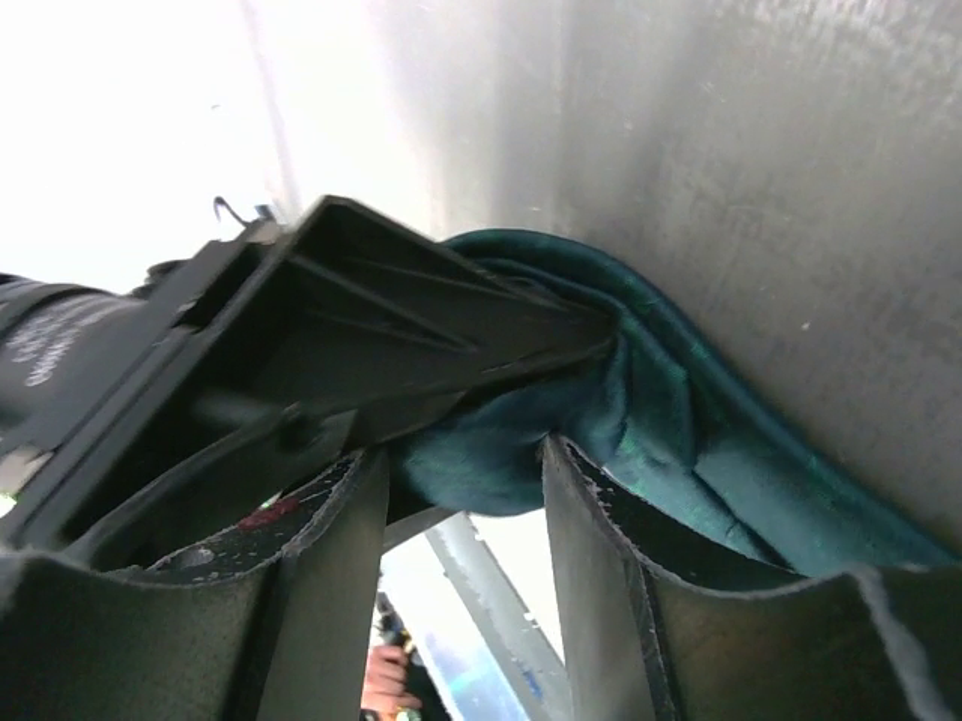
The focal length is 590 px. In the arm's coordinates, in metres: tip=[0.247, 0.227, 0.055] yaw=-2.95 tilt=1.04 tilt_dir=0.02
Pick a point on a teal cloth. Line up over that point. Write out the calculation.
Teal cloth: pixel (680, 431)
Spot straight below the gripper: (601, 384)
Gap right in the image ≈ 0.031 m
Gap up in the image ≈ 0.011 m (as if seen from straight overhead; perspective puts the point's pixel below the landing spot)
Image right, in the arm's axes = (cos(yaw), sin(yaw)) = (cos(-2.95), sin(-2.95)) = (-0.982, -0.190)
Image up, in the arm's axes = (-sin(yaw), cos(yaw)) = (0.190, -0.982)
Move = gap right × image right + gap up × image up = 0.031 × (-0.982, -0.190) + 0.011 × (0.190, -0.982) = (-0.028, -0.017) m
New position = tip + move = (0.247, 0.227) + (-0.028, -0.017) = (0.219, 0.210) m
Distance to move = √((-0.028)² + (-0.017)²) = 0.033 m
Lined up to begin with (within 0.02 m)? 0.033 ≥ 0.02, so no
